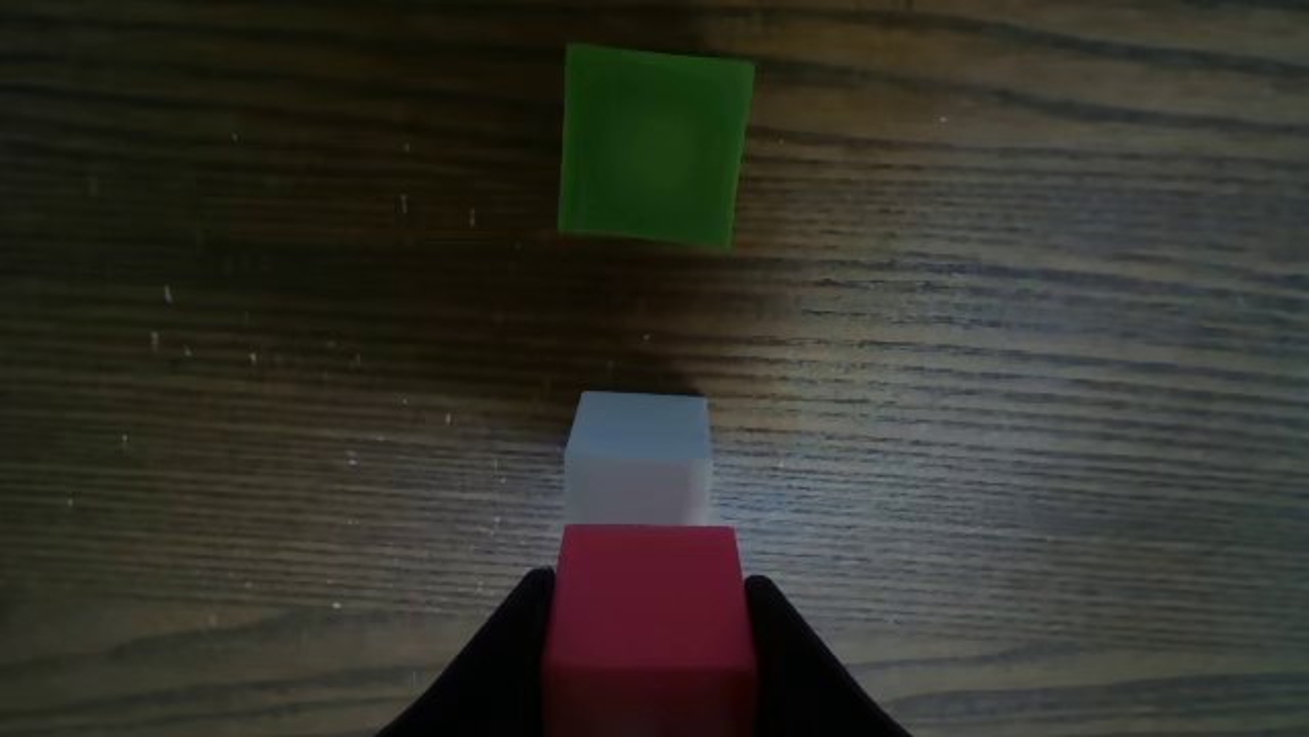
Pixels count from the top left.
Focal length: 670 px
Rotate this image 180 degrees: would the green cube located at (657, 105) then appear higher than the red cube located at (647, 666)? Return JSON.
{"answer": "no"}
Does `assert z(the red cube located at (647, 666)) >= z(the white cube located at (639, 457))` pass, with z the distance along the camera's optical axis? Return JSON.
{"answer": "no"}
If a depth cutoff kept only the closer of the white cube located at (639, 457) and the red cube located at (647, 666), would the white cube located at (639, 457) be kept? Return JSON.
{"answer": "no"}
